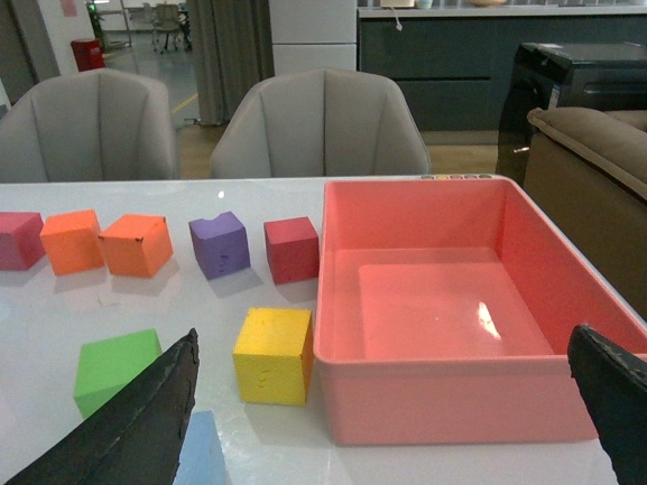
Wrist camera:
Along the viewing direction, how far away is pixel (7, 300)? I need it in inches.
22.1 in

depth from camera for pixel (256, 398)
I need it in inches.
16.0 in

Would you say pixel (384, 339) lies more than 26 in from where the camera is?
nope

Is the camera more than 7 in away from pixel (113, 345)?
yep

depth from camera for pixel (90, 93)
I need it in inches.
41.9 in

